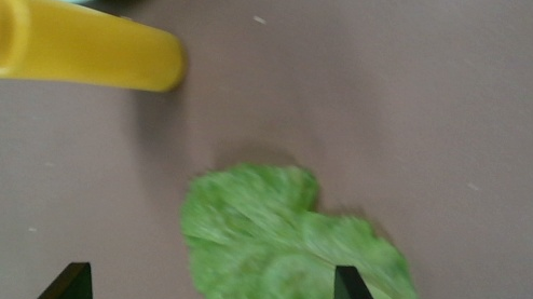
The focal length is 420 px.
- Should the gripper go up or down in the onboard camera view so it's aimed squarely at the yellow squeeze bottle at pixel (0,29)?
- I'd say up.
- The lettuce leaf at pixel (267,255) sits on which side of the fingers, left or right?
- Right, as far as I can tell.
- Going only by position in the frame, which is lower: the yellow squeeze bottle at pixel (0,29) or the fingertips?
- In the frame, the fingertips appear lower than the yellow squeeze bottle at pixel (0,29).
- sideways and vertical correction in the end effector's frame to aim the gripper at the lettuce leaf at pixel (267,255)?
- You'd move 0.027 m to the right and 0.041 m down.
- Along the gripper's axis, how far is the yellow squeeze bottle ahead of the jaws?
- About 0.041 m, forward only.
